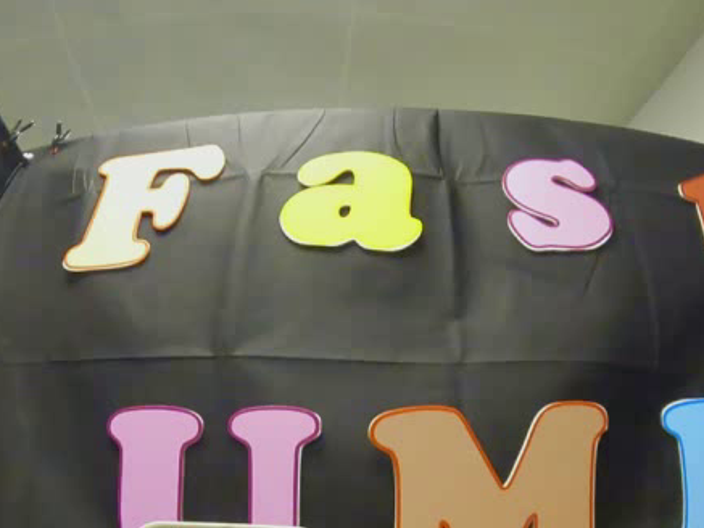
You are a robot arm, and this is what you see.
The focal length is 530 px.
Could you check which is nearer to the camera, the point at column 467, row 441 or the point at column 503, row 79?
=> The point at column 467, row 441.
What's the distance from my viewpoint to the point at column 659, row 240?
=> Approx. 29.6 in.
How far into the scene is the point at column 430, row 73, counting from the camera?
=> Approx. 78.7 in.
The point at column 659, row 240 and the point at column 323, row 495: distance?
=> Approx. 27.7 in.
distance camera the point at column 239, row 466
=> Approx. 23.3 in.
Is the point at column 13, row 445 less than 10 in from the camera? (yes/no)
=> No.
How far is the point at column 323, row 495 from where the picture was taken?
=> Approx. 22.3 in.
